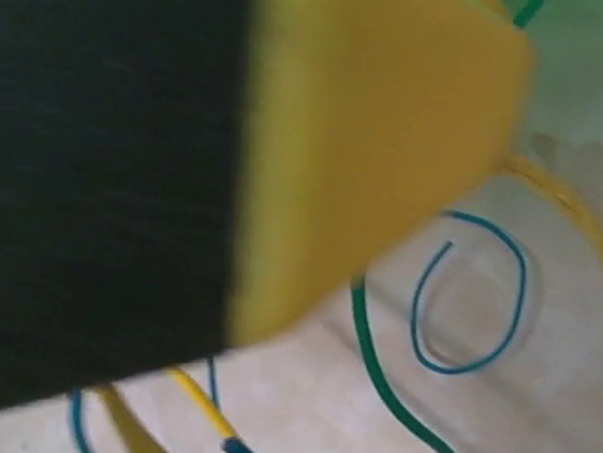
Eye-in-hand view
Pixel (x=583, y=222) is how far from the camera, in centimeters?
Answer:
21.1 centimeters
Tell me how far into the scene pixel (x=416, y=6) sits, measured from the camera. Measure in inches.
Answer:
2.2 inches
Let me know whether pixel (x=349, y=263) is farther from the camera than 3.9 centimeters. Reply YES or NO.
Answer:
YES
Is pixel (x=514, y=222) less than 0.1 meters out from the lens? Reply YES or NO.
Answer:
NO
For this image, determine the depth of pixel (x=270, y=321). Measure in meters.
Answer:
0.060 meters
